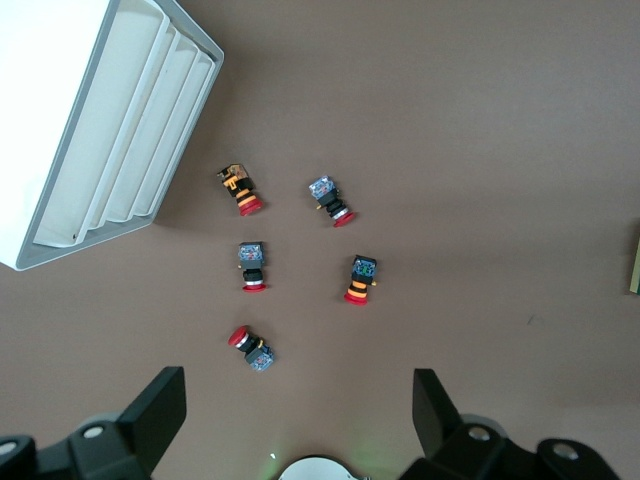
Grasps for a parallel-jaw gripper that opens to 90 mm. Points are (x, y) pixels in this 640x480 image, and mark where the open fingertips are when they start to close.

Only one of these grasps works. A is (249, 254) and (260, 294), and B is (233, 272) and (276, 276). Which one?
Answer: B

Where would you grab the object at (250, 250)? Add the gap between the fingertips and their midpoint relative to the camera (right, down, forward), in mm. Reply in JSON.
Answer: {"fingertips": [[238, 266], [269, 265]], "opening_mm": 52, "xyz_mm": [-113, 35, 633]}

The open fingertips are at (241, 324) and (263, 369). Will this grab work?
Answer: Yes

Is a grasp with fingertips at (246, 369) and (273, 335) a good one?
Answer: Yes

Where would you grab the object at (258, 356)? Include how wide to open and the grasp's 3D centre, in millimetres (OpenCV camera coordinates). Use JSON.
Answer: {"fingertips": [[241, 357], [268, 336]], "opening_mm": 64, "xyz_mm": [-118, 176, 666]}

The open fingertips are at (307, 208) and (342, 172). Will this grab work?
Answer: Yes

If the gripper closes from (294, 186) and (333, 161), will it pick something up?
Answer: No

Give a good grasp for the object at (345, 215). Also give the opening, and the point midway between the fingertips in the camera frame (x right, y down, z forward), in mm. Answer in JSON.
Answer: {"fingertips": [[316, 209], [345, 192]], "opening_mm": 53, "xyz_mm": [12, -68, 610]}

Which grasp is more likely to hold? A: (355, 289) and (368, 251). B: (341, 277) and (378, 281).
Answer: B

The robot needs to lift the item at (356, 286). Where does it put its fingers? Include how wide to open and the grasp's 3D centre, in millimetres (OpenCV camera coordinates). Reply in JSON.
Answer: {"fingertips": [[344, 274], [376, 281]], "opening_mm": 55, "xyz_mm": [61, 55, 636]}

